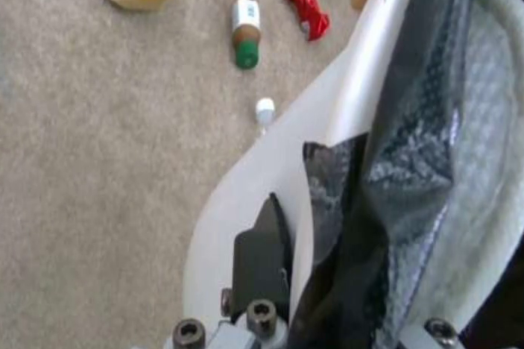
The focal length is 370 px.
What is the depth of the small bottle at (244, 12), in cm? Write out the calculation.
Actual span ≈ 4.8 cm
Edges: (232, 13), (259, 12)
Apparent span = sqrt((259 - 232)^2 + (13 - 12)^2) = 27 px
Depth = focal length * actual span / apparent span = 370 * 4.8 / 27 = 65.8 cm
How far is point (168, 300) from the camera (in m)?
0.478
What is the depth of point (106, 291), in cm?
43.2
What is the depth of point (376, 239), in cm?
7.8
